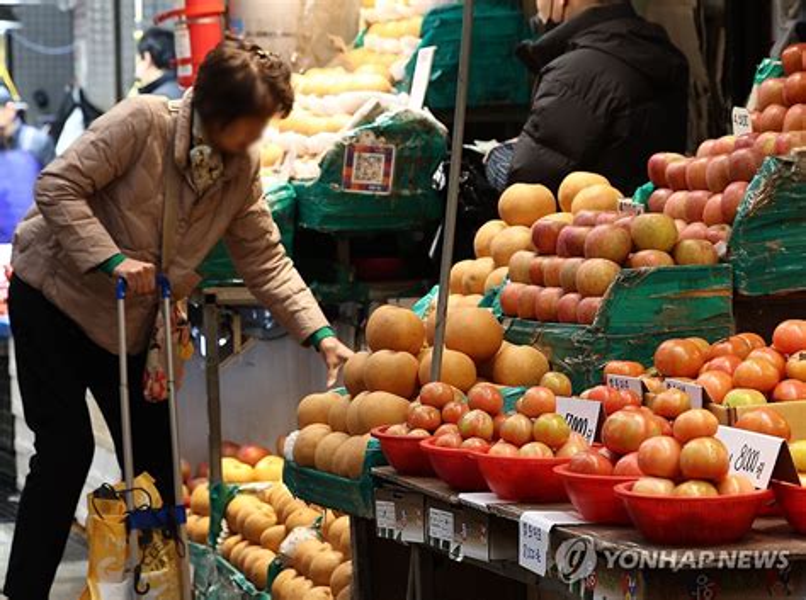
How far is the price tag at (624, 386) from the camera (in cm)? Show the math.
Edge pixels: (605, 376), (644, 392)
Physical span ≈ 9.8 cm
Span in the image = √((644 − 605)² + (392 − 376)²) = 42 px
Focal length ≈ 3070 px
Depth = focal length × physical span ÷ span in the image = 3070 × 9.8 ÷ 42 = 716.3 cm
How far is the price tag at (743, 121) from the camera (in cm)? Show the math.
Edge pixels: (738, 107), (738, 136)
Physical span ≈ 9.0 cm
Span in the image = 136 − 107 = 29 px
Depth = focal length × physical span ÷ span in the image = 3070 × 9.0 ÷ 29 = 952.8 cm
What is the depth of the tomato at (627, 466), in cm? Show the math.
Edge pixels: (613, 472), (642, 472)
Physical span ≈ 5.7 cm
Span in the image = 642 − 613 = 29 px
Depth = focal length × physical span ÷ span in the image = 3070 × 5.7 ÷ 29 = 603.4 cm
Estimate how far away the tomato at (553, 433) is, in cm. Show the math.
Edge pixels: (532, 430), (571, 430)
Physical span ≈ 8.5 cm
Span in the image = 571 − 532 = 39 px
Depth = focal length × physical span ÷ span in the image = 3070 × 8.5 ÷ 39 = 669.1 cm
